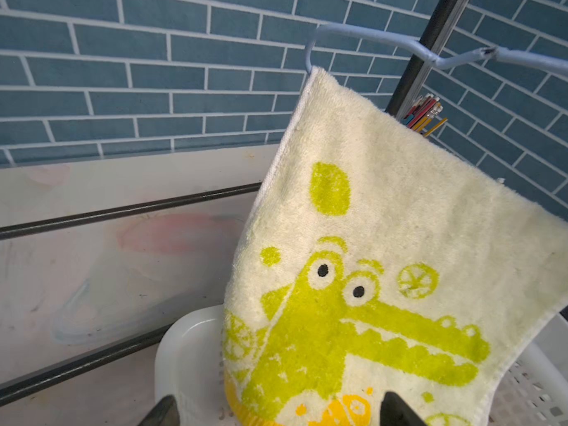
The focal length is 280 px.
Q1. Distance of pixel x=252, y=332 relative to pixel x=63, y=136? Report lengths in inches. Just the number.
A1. 17.6

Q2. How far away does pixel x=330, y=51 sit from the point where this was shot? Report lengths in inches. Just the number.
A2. 24.0

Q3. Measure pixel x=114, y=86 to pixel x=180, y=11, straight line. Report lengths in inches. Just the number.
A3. 5.6

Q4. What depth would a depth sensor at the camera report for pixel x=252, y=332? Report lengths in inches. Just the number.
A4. 6.9

